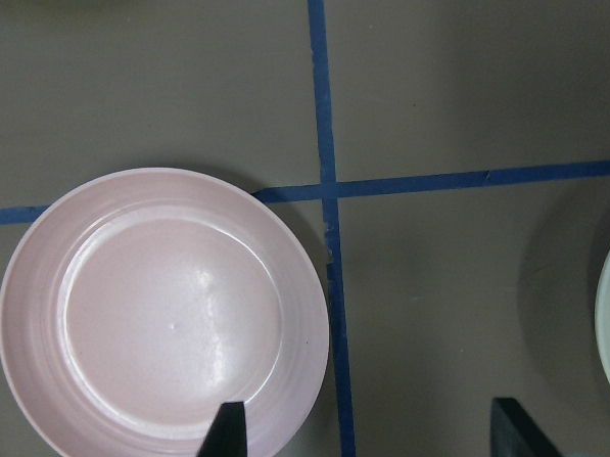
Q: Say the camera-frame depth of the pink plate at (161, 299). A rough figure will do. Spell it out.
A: Three hundred eight millimetres.
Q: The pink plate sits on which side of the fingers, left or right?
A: Left.
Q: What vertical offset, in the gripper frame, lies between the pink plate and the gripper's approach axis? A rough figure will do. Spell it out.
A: Seven millimetres up.
